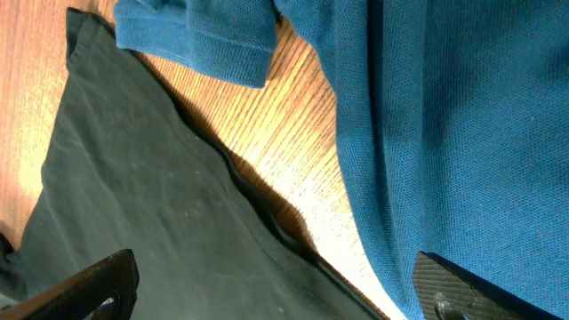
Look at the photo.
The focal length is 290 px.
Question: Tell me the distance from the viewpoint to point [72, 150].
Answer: Estimated at 26.6 centimetres.

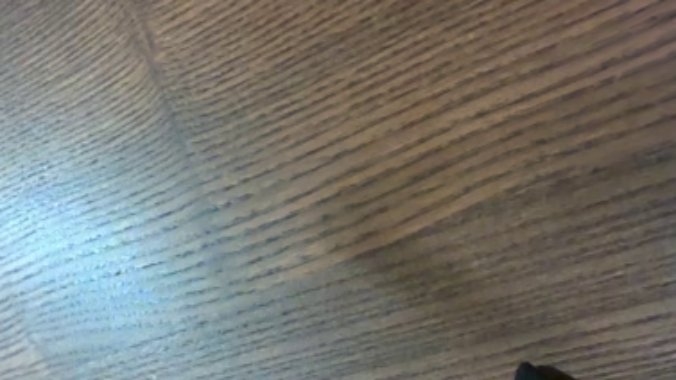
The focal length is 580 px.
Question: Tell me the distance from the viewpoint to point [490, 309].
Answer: Estimated at 14.2 centimetres.

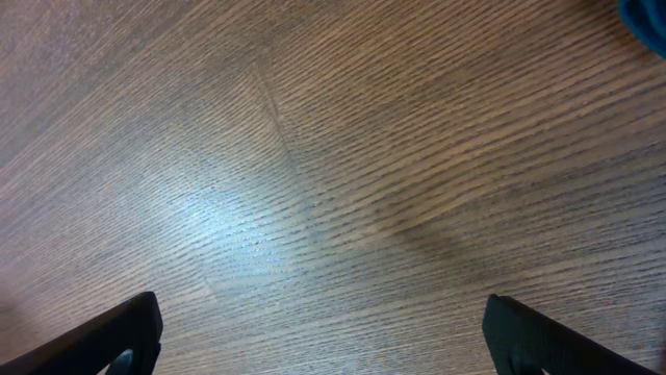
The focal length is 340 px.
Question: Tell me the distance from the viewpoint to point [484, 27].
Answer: Estimated at 12.6 centimetres.

